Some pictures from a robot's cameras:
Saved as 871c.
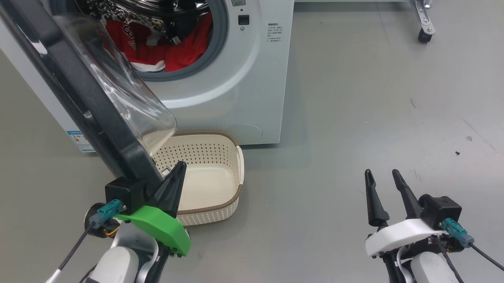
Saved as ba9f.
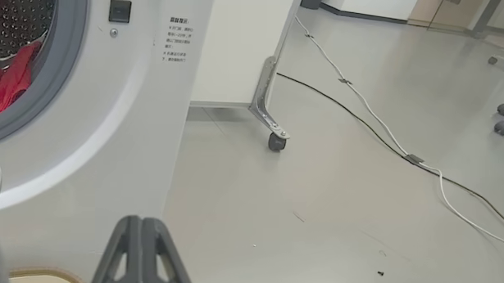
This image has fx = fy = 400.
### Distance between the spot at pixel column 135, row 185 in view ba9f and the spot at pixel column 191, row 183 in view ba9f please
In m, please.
0.53 m.

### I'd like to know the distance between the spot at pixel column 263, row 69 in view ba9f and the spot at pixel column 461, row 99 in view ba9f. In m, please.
1.43 m.

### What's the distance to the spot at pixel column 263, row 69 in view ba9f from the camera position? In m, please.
1.22 m.

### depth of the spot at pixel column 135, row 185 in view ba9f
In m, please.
0.46 m.

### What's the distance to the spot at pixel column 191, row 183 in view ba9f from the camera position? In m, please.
0.99 m.

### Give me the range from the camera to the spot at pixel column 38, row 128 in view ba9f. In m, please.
0.38 m.

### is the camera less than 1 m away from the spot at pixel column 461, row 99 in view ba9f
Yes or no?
No.

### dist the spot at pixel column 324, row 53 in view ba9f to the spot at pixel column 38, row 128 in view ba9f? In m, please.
2.00 m.

